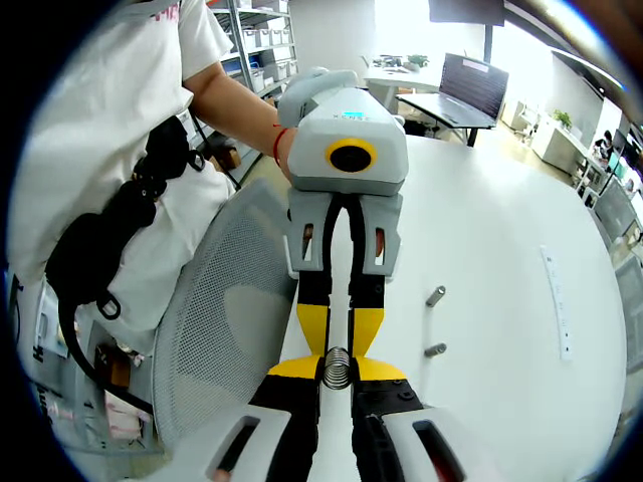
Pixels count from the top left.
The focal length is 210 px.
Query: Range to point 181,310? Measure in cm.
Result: roughly 21.6cm
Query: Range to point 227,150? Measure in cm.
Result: roughly 148.8cm
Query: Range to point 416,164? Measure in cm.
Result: roughly 52.3cm
